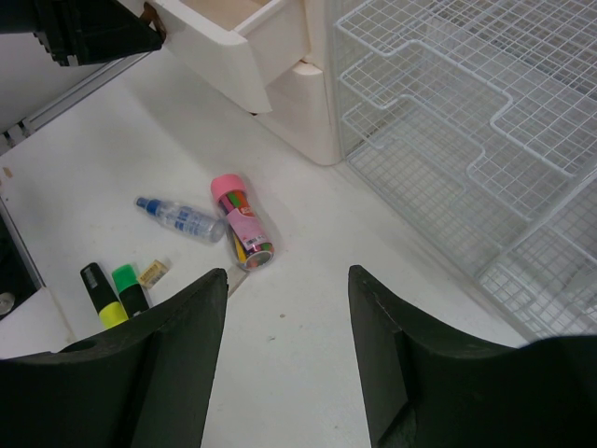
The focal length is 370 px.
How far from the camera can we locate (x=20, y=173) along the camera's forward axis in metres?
0.579

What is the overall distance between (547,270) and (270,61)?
1.150 ft

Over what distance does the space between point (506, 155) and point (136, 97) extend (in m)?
0.568

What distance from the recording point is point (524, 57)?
19.62 inches

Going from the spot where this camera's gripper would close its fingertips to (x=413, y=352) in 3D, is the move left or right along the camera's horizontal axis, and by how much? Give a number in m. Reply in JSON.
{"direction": "right", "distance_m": 0.025}

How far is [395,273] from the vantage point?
1.358ft

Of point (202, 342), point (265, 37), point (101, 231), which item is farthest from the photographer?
point (101, 231)

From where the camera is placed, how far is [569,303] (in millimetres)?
365

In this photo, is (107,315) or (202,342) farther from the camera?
(107,315)

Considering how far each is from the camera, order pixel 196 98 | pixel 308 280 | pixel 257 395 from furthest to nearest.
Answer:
pixel 196 98 → pixel 308 280 → pixel 257 395

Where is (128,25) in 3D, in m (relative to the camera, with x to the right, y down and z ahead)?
(-0.153, -0.179, 0.325)

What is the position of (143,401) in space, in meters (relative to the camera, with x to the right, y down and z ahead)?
(-0.030, 0.033, 0.070)

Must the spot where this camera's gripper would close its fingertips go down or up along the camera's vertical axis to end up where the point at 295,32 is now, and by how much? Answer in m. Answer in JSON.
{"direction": "up", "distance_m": 0.186}

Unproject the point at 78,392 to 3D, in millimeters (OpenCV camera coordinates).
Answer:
(-31, 23, 51)

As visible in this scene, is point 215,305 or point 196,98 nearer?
point 215,305

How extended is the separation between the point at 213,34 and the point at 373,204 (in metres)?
0.265

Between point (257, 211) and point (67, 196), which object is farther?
point (67, 196)

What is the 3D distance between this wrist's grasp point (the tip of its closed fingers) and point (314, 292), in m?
0.276

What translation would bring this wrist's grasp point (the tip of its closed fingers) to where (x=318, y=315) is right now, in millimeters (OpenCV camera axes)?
(25, 79, 257)

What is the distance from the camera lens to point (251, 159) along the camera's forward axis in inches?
20.38

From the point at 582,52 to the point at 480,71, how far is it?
115mm

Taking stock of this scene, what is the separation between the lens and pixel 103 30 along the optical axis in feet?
1.021

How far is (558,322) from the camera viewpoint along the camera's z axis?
1.193 feet

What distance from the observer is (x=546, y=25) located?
47.8 cm

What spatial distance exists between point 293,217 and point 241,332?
153mm

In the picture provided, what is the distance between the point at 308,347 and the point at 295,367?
0.079 ft

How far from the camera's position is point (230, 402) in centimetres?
38.1
